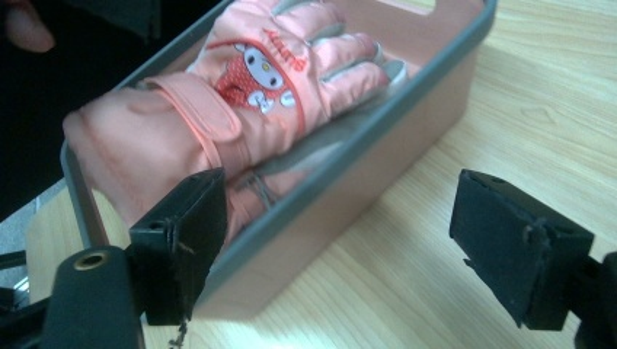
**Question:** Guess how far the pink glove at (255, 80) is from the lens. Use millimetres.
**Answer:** 179 millimetres

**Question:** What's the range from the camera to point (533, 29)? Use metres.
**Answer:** 0.252 metres

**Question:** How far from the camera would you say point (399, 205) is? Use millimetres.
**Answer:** 218 millimetres

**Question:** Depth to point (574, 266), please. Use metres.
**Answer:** 0.061 metres

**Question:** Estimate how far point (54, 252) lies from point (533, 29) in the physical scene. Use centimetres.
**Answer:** 47.3 centimetres

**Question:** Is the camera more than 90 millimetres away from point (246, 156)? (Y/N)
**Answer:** Y

